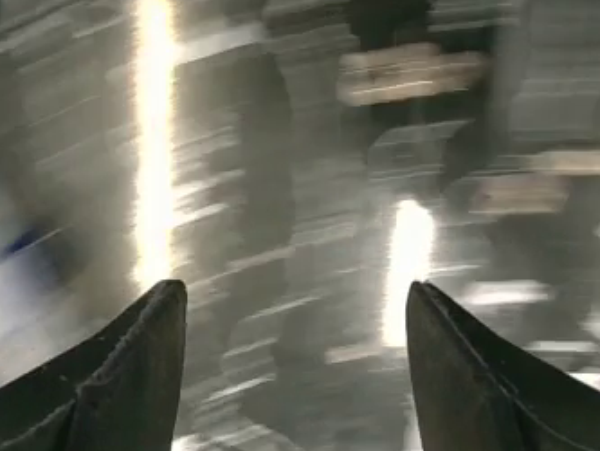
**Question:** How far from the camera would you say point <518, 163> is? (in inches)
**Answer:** 8.6 in

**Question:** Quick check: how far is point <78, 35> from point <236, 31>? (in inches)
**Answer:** 2.0 in

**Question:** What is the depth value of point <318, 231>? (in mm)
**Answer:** 237 mm

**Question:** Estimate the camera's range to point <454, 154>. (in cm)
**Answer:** 22.1 cm

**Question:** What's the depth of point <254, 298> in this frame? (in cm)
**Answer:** 25.0 cm

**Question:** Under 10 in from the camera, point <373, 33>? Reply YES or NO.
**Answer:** YES

